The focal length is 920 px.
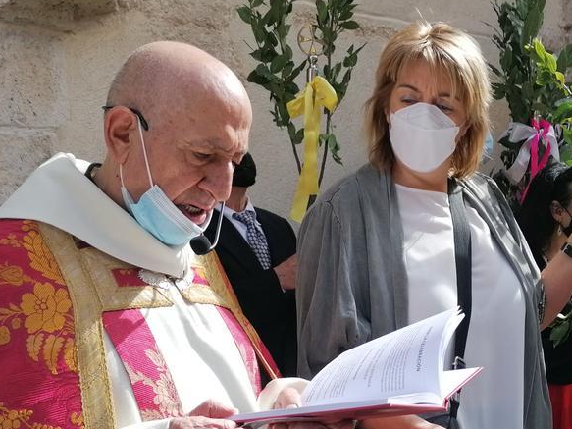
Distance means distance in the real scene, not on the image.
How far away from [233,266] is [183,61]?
48.9 inches

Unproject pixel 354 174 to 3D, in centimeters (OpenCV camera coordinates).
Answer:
(18, -10, 241)

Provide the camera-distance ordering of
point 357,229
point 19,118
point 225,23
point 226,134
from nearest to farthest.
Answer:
1. point 226,134
2. point 357,229
3. point 19,118
4. point 225,23

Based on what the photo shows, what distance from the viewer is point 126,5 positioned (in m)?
3.19

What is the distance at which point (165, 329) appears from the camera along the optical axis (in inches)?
69.2

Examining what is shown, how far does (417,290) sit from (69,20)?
4.74ft

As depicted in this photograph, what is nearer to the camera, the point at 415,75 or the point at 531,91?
the point at 415,75

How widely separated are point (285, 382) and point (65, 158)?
0.62 metres

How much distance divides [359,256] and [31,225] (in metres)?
0.83

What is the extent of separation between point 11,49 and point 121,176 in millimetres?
1274

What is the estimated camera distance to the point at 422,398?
54.5 inches

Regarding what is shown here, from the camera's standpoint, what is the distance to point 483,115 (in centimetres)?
242

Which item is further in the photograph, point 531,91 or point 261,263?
point 531,91

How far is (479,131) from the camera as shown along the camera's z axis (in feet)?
8.04

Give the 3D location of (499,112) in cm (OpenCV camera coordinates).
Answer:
(111, -53, 475)

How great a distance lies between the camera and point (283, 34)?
320 centimetres

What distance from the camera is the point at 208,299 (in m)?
1.88

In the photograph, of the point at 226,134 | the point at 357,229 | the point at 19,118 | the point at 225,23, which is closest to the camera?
the point at 226,134

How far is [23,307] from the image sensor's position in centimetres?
162

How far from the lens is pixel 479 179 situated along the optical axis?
2614mm

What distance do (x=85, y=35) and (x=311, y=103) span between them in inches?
29.6

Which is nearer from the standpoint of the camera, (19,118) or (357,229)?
(357,229)

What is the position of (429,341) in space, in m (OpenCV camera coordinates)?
(0.25, 0.22, 1.60)
